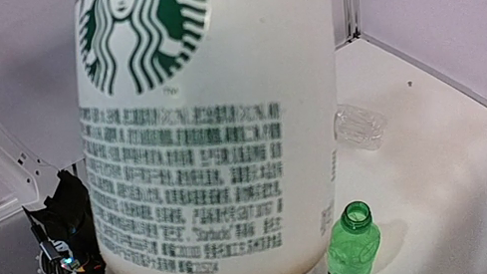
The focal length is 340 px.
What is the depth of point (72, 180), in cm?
45.6
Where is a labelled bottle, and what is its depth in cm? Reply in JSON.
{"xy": [206, 82], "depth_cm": 4.6}
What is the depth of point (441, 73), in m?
0.639
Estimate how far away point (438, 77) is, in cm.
62.8
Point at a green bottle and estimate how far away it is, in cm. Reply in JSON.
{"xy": [355, 244], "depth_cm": 30.0}
